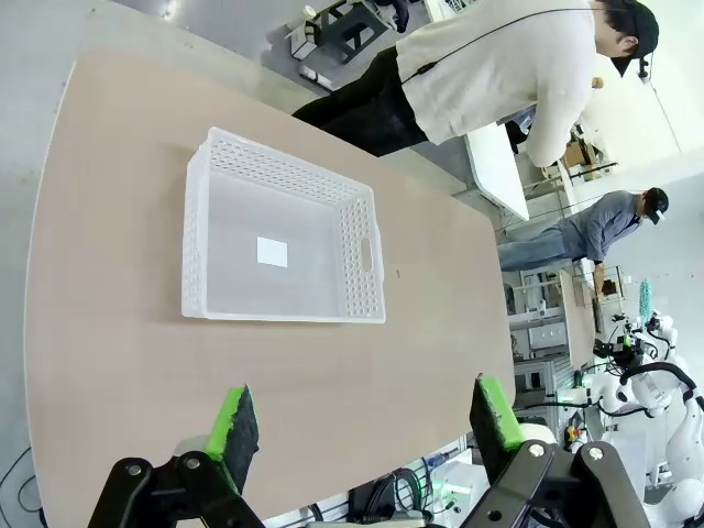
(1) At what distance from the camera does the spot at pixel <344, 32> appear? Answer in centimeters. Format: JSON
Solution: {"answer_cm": 216.3}
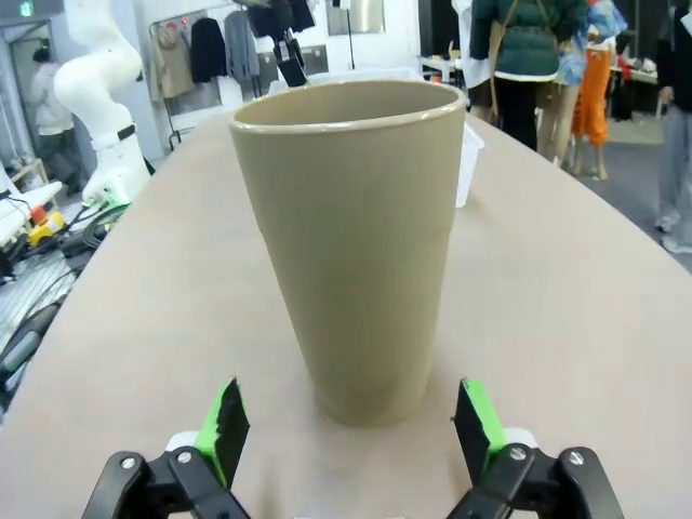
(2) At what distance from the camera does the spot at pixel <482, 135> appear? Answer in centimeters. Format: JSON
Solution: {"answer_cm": 58.3}
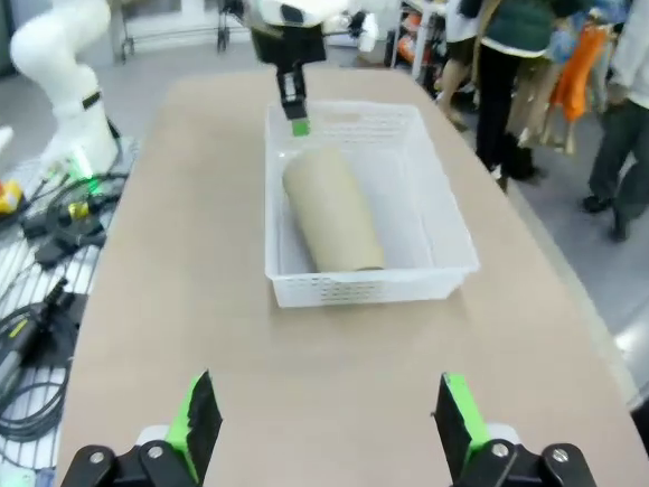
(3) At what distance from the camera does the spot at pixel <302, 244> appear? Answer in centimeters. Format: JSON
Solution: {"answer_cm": 50.0}
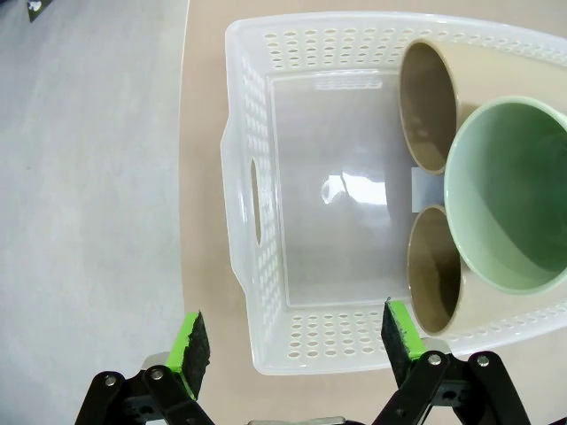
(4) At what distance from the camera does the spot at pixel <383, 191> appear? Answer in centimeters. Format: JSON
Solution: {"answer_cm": 23.5}
